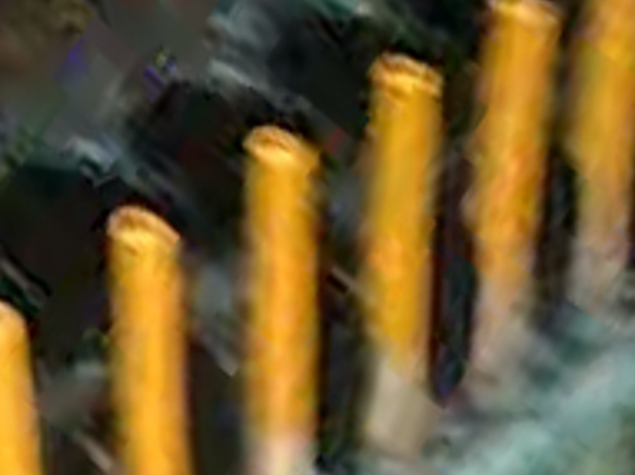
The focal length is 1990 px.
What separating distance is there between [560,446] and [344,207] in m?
0.230

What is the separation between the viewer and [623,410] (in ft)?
3.245

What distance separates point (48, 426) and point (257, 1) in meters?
0.173

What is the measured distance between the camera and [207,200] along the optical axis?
723mm

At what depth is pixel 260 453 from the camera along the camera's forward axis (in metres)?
0.807

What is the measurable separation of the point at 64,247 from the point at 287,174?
0.315 feet

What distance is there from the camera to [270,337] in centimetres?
77.6

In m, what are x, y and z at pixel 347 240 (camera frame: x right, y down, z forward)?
(0.012, 0.001, 0.793)

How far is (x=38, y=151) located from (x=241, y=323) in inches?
4.95

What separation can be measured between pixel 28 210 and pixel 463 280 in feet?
0.811

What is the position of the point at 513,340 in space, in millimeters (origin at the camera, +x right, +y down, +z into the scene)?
(87, 46, 907)

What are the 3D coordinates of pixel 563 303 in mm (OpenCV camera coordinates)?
(112, 31, 930)

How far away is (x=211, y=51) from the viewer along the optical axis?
705mm

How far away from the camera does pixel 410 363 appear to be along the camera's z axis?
0.860 m

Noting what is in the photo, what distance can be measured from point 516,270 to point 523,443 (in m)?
0.093

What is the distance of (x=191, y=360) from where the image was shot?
744 mm

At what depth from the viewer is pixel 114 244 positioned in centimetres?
70.4

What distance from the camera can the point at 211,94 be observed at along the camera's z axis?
0.707 metres
